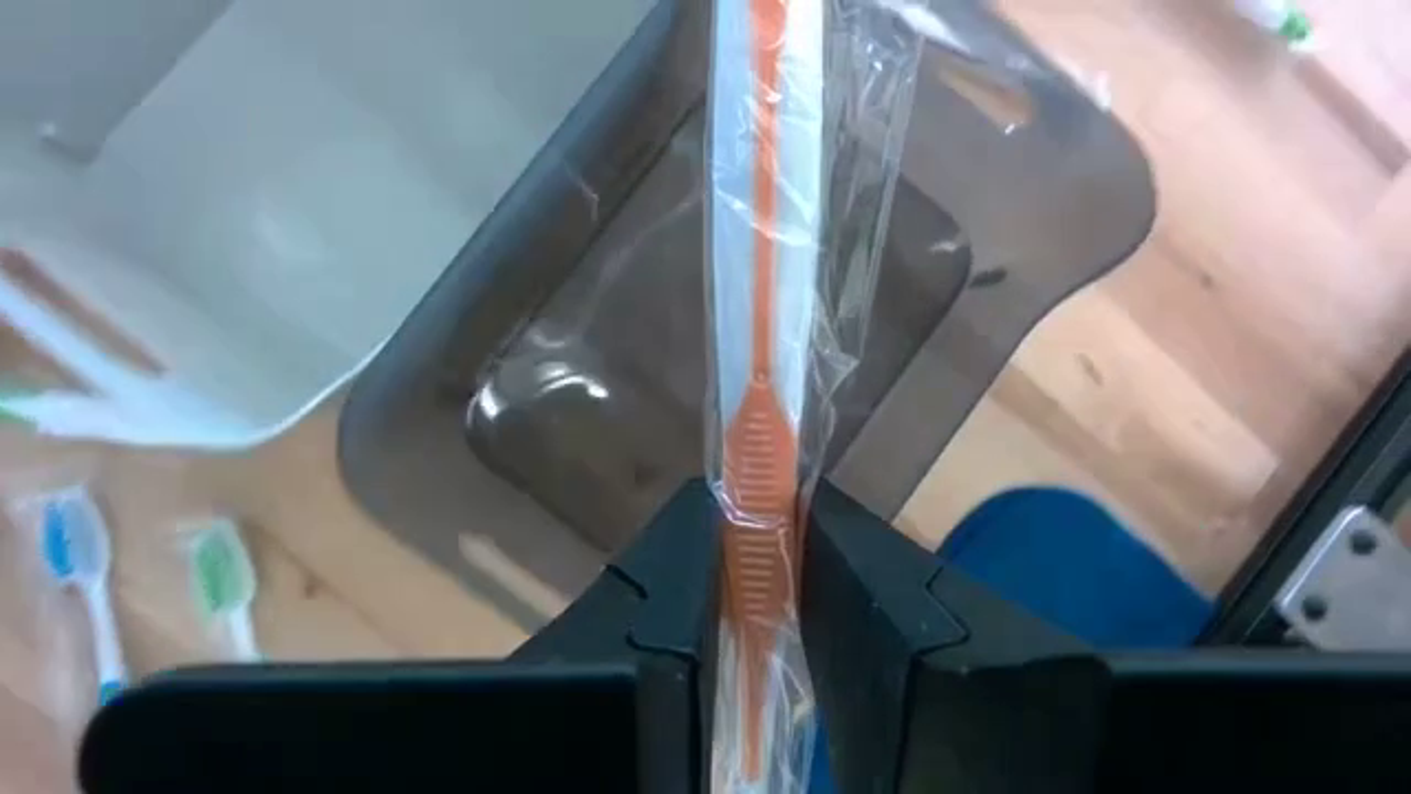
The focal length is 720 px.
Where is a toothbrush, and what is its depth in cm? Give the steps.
Location: (223, 570)
Edges: (195, 593), (254, 588)
Apparent span = sqrt((254 - 195)**2 + (593 - 588)**2) = 59 px
Physical span ~ 2.0 cm
Distance from the camera = focal length * physical span / apparent span = 720 * 2.0 / 59 = 24.4 cm
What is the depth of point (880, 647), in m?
0.070
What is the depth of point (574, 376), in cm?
25.5
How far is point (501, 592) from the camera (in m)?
0.253
